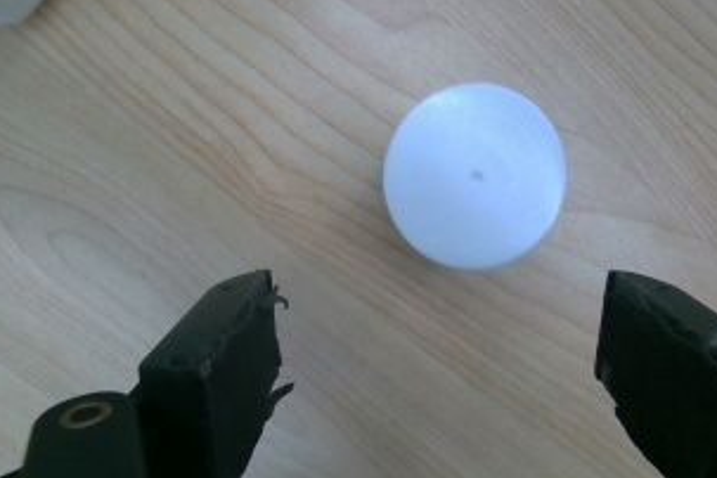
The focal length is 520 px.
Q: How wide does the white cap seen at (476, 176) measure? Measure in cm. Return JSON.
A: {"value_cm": 3.9}
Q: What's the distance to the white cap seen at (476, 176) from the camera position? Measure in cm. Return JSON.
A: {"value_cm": 11.0}
